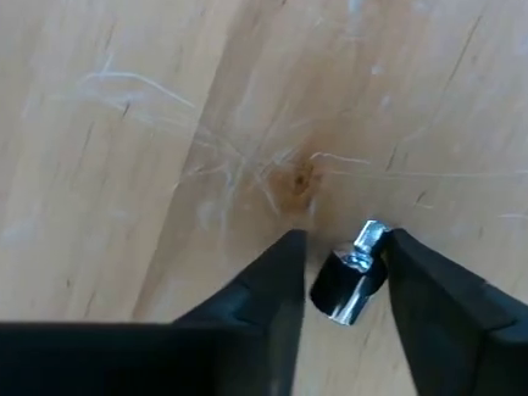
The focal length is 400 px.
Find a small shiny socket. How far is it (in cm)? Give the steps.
Location: (351, 274)
Edges: (324, 313), (386, 227)
Size in pixels = sqrt((386 - 324)^2 + (313 - 227)^2) = 106 px
Real size: about 2.7 cm
Distance from the camera = focal length * real size / size in pixels = 400 * 2.7 / 106 = 10.2 cm
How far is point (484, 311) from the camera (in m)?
0.062
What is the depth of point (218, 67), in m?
0.096
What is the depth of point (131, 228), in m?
0.108
